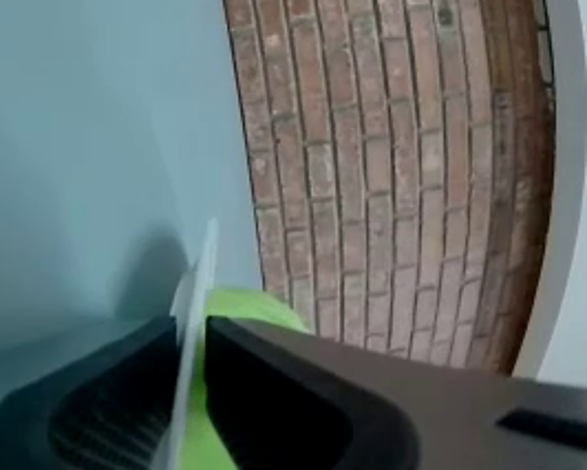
### If I'm looking through this camera, how far away is the point at column 23, row 36?
7.4 centimetres

### The point at column 314, row 100: less than 100 centimetres from camera?
yes

### How far is the point at column 336, row 270 away from the point at column 314, row 100?
36.3 centimetres

### Let me know whether the point at column 327, row 290 is farther from the camera than 200 centimetres.
no

### Is the separation between the point at column 479, row 188 and the camera under 200 centimetres?
yes

### Estimate depth: the point at column 332, row 60.
58.1 centimetres

### Is the point at column 336, row 270 nearer to the camera than the point at column 113, row 115, or the other way round?
the point at column 113, row 115

